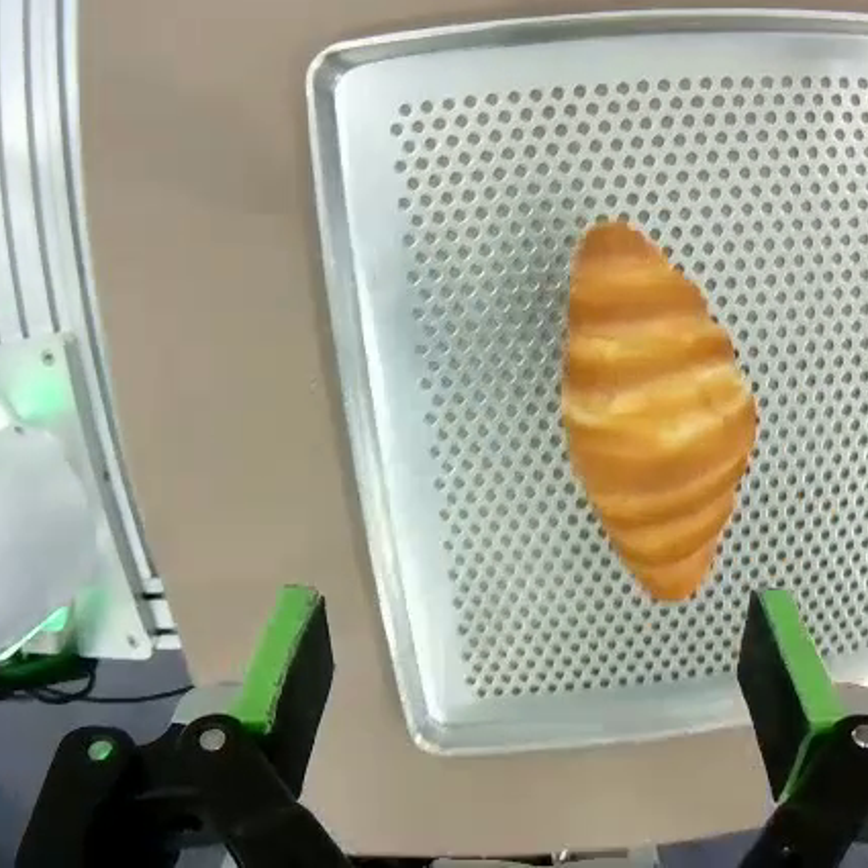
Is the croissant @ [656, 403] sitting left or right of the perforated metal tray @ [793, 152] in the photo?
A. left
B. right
A
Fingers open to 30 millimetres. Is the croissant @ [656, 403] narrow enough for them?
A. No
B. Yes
A
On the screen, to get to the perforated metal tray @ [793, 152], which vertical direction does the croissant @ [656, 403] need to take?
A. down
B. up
B
